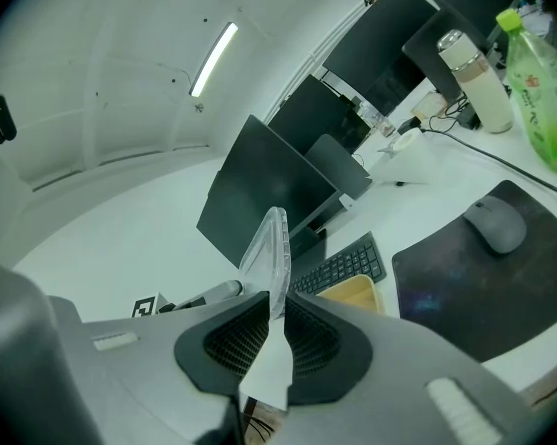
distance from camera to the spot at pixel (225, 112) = 260cm
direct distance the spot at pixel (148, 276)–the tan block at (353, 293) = 169cm
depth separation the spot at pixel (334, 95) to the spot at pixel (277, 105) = 169cm
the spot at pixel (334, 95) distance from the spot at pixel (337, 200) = 44cm
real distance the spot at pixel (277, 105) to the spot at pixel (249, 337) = 292cm
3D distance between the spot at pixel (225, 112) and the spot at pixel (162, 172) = 175cm
